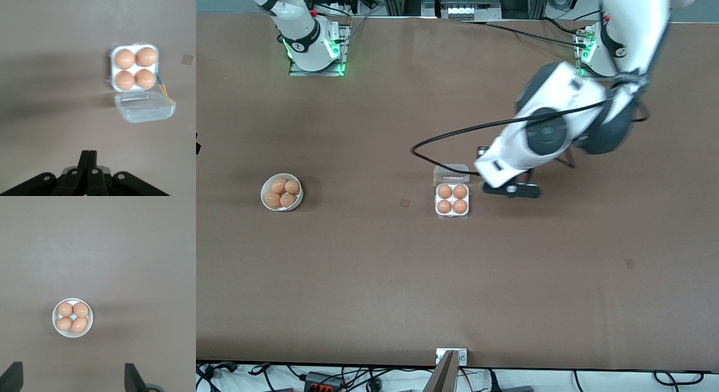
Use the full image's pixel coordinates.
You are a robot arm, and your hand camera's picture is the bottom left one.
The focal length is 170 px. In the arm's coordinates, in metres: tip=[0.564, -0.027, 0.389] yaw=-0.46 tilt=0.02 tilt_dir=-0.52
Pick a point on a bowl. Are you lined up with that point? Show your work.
Bowl: pixel (55, 319)
Spot straight below the gripper: (80, 311)
Gap right in the image: about -0.075 m
Gap up in the image: about -0.026 m
Image right, in the arm's axes = (cos(yaw), sin(yaw)) = (cos(-0.46), sin(-0.46)) = (0.896, -0.444)
Image up, in the arm's axes = (-sin(yaw), cos(yaw)) = (0.444, 0.896)
Move = gap right * image right + gap up * image up = -0.075 * (0.896, -0.444) + (-0.026) * (0.444, 0.896) = (-0.079, 0.010) m
Goal = tip + move = (0.564, -0.027) + (-0.079, 0.010) = (0.485, -0.017) m
Length of the move = sqrt((-0.079)^2 + 0.010^2) = 0.080 m
Lined up (within 0.02 m)? 0.080 >= 0.02, so no
